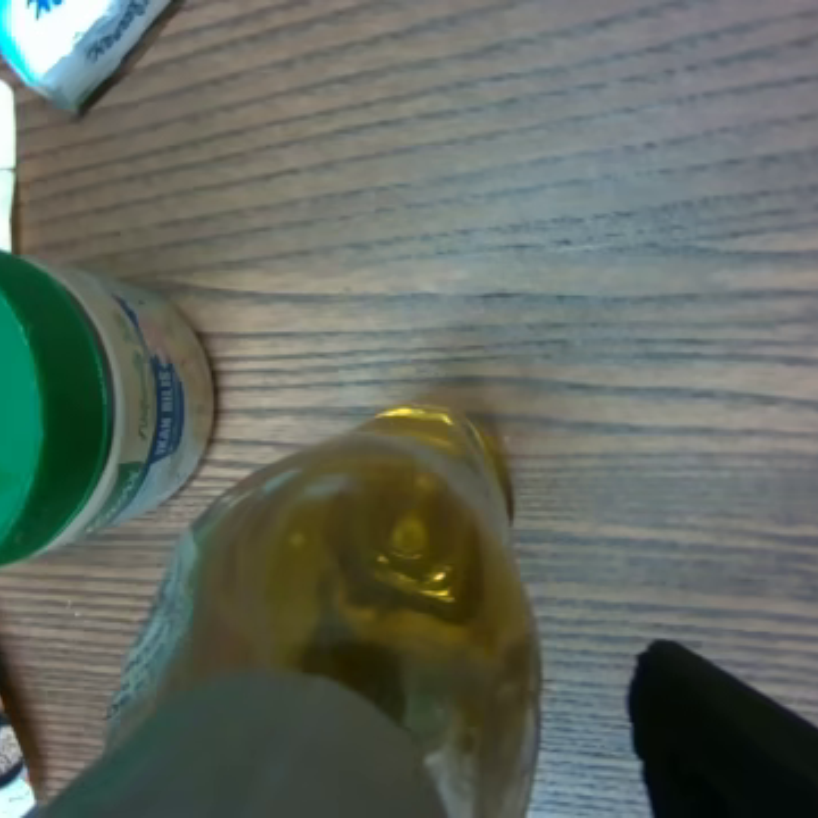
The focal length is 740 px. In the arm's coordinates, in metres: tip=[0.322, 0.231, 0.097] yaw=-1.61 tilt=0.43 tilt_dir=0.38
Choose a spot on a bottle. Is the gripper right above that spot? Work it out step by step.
Bottle: pixel (341, 580)
Spot straight below the gripper: (406, 521)
Offset right in the picture ≈ 0.006 m (measured in the arm's xy plane; from this camera angle, the point appears left of the landing spot)
Offset up in the picture ≈ 0.019 m (measured in the arm's xy plane; from this camera angle, the point appears below the landing spot)
Picture right, in the arm's axes = (cos(yaw), sin(yaw)) = (cos(-1.61), sin(-1.61)) = (-0.039, -0.999)
Picture up, in the arm's axes = (-sin(yaw), cos(yaw)) = (0.999, -0.039)
Move = offset right × picture right + offset up × picture up = 0.006 × (-0.039, -0.999) + 0.019 × (0.999, -0.039) = (0.019, -0.007) m
New position = tip + move = (0.322, 0.231) + (0.019, -0.007) = (0.341, 0.224) m
Length of the move = √(0.019² + (-0.007)²) = 0.02025 m
Lined up (within 0.02 m)? 0.02025 ≥ 0.02, so no
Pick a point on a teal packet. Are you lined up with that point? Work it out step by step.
Teal packet: pixel (62, 42)
Spot straight below the gripper: (406, 521)
Offset right in the picture ≈ -0.086 m
Offset up in the picture ≈ 0.124 m
Picture right, in the arm's axes = (cos(yaw), sin(yaw)) = (cos(-1.61), sin(-1.61)) = (-0.039, -0.999)
Picture up, in the arm's axes = (-sin(yaw), cos(yaw)) = (0.999, -0.039)
Move = offset right × picture right + offset up × picture up = -0.086 × (-0.039, -0.999) + 0.124 × (0.999, -0.039) = (0.127, 0.081) m
New position = tip + move = (0.322, 0.231) + (0.127, 0.081) = (0.449, 0.312) m
Length of the move = √(0.127² + 0.081²) = 0.151 m
Lined up (within 0.02 m)? 0.151 ≥ 0.02, so no
